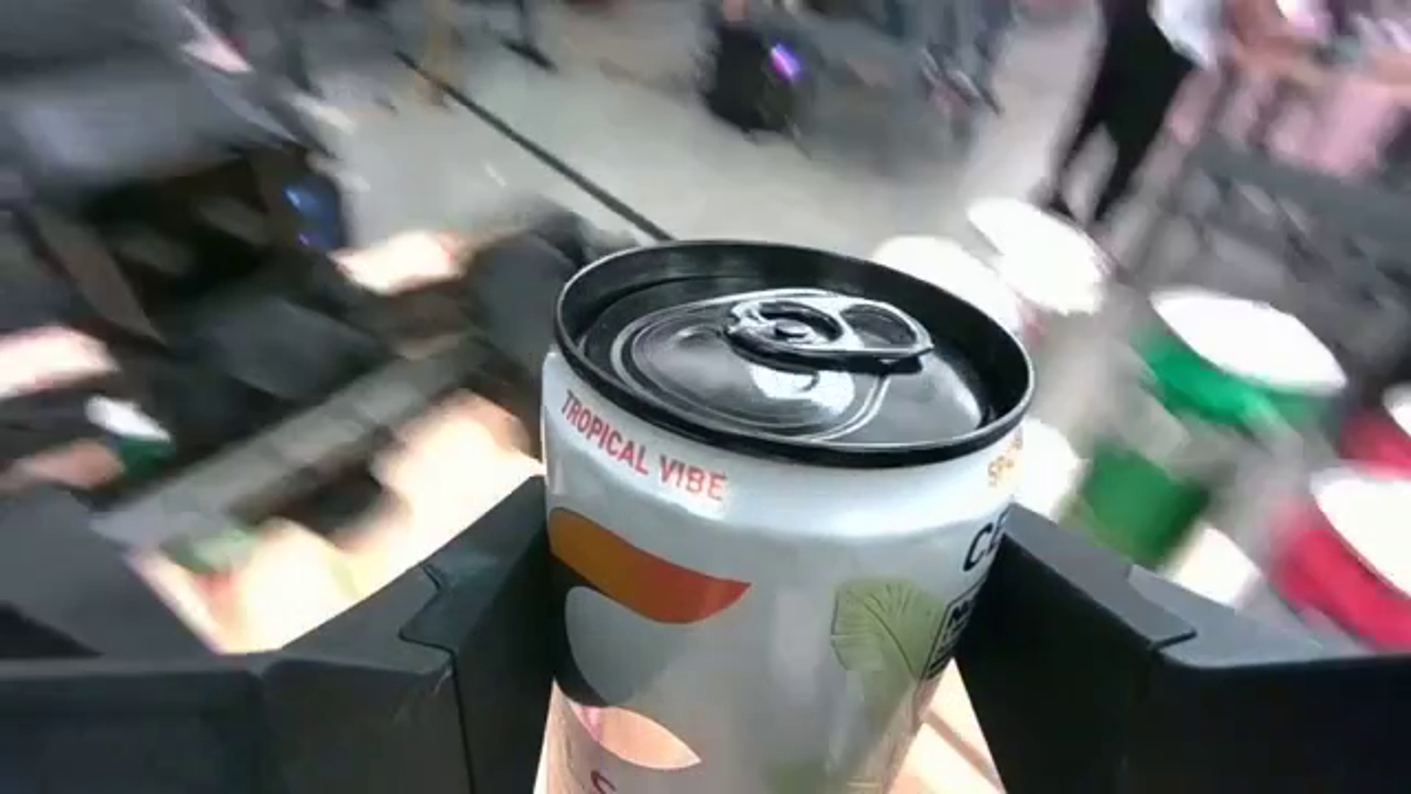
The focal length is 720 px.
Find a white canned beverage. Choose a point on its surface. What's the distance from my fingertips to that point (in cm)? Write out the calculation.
Where the fingertips would meet: at (771, 511), depth ≈ 10.9 cm
White canned beverage: at (770, 508), depth ≈ 6.4 cm
Ahead = object depth - fingertip depth = 6.4 - 10.9 = -4.5 cm
Right of the fingertips ≈ -0.4 cm
Down from the fingertips ≈ -0.8 cm
Straight-line distance = √(ahead² + right² + down²) = √((-4.5)² + (-0.4)² + (-0.8)²) = 4.6 cm
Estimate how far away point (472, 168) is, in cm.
301.2
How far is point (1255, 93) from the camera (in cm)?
232.9
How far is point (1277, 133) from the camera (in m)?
2.44
